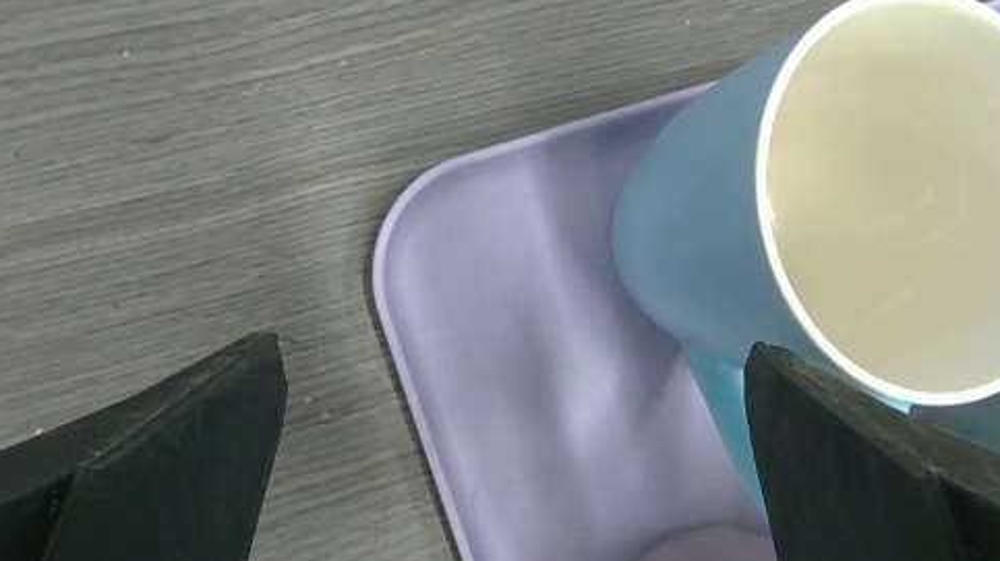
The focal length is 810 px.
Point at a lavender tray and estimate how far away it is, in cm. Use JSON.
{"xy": [572, 446], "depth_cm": 24.2}
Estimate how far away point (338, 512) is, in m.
0.224
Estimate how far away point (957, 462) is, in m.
0.088
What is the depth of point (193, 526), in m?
0.108
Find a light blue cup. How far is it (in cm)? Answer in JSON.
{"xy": [870, 205], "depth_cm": 22.0}
